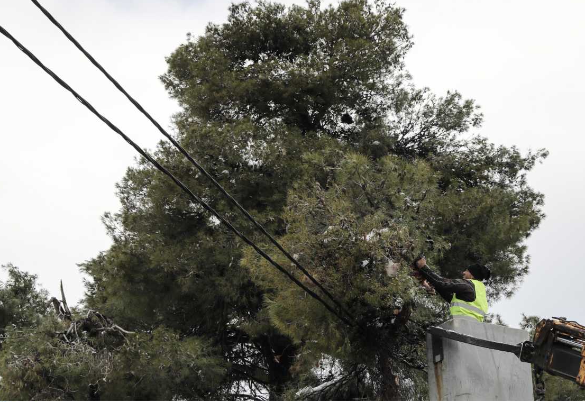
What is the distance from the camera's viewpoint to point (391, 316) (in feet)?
29.5

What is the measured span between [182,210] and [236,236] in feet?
5.57

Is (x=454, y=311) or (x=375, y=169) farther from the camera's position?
(x=375, y=169)

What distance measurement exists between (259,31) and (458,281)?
8395mm

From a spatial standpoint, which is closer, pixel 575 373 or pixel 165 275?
pixel 575 373

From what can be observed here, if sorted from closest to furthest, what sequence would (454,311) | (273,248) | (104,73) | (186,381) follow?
(104,73), (454,311), (273,248), (186,381)

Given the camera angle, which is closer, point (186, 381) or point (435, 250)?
point (435, 250)

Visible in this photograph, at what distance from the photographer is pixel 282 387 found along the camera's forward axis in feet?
39.3

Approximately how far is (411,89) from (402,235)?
703cm

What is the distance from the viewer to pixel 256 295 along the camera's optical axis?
12853mm

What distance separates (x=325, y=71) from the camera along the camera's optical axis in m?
13.0

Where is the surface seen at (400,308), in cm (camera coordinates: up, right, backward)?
(-143, 144, -877)

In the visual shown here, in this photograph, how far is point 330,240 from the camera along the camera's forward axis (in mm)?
8188

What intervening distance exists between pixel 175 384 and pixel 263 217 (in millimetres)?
3343

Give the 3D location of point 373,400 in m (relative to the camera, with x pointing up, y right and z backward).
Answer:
(-2.95, 1.20, -9.80)

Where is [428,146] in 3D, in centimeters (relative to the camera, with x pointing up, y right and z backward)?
(115, 286, -1387)

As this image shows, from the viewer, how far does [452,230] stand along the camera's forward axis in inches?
460

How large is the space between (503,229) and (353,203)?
166 inches

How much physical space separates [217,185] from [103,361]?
584 cm

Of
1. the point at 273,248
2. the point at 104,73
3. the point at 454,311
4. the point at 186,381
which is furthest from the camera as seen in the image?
the point at 186,381

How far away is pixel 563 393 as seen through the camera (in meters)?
13.1

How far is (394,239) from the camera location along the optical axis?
8.09 m

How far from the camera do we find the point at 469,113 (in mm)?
14051
